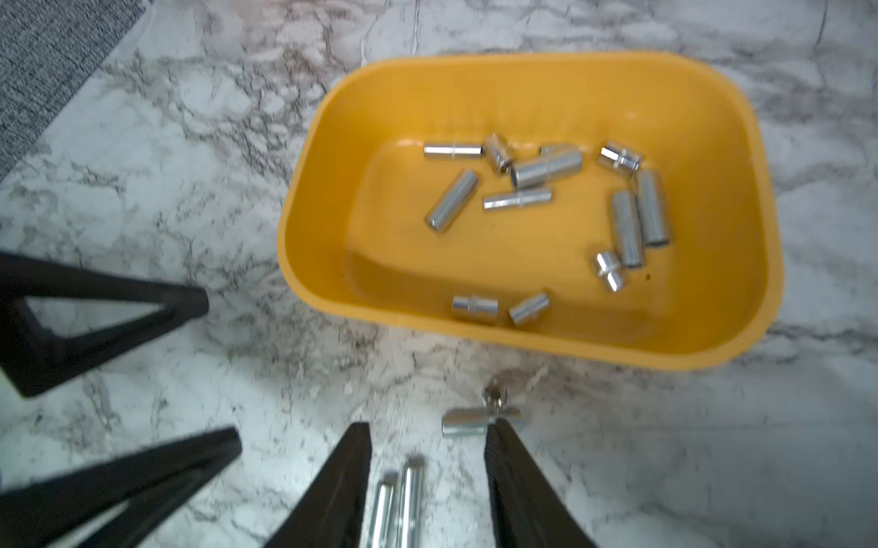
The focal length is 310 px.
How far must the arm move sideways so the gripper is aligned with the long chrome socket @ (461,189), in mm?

right by 23 mm

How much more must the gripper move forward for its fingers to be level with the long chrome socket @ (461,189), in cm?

roughly 16.8 cm

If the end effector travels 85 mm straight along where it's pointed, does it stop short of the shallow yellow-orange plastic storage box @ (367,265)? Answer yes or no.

yes

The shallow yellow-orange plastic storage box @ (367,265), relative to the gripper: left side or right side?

left

